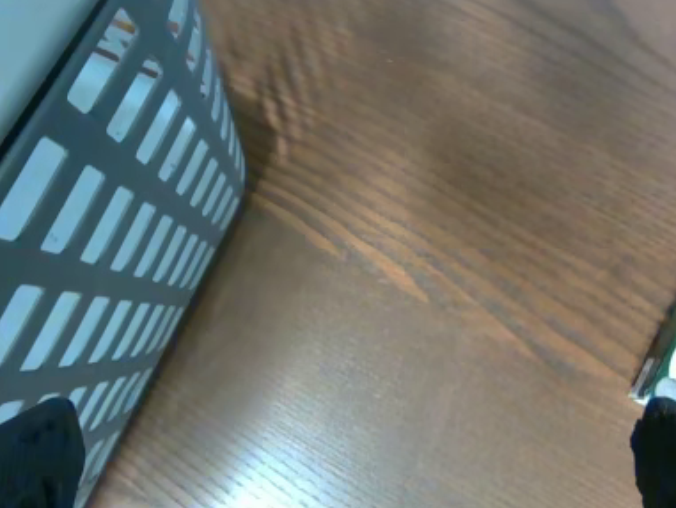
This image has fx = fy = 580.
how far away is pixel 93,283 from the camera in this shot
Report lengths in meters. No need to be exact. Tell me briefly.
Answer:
0.20 m from the camera.
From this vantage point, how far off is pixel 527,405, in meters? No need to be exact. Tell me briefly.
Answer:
0.35 m.
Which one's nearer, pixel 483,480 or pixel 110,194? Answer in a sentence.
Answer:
That's pixel 110,194.
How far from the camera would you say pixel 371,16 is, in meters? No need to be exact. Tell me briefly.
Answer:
0.40 m.
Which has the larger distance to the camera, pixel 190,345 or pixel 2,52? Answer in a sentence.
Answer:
That would be pixel 190,345.
